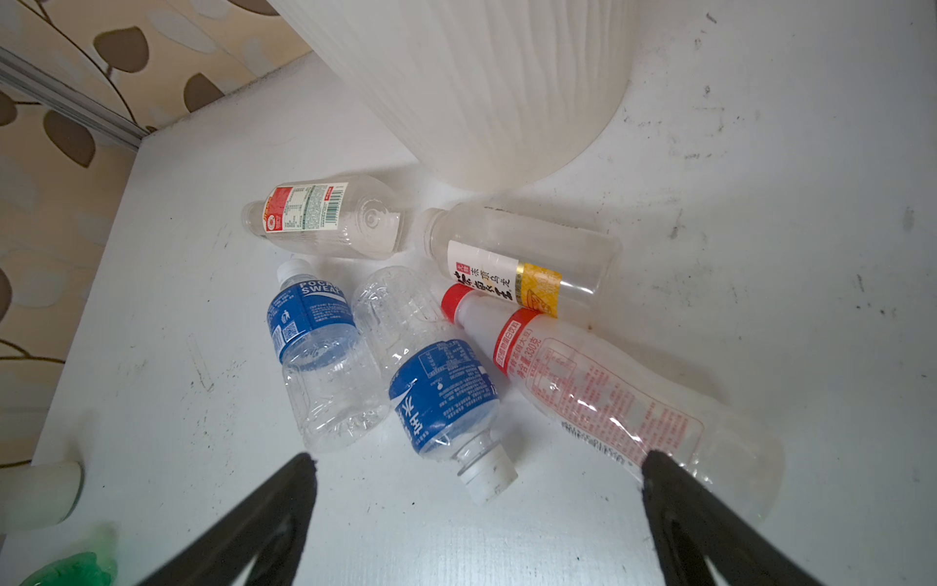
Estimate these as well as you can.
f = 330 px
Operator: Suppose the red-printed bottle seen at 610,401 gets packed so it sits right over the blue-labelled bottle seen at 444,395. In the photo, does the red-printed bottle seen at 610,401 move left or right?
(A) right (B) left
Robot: (B)
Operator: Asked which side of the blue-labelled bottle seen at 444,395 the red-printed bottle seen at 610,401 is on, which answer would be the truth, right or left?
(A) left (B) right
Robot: (B)
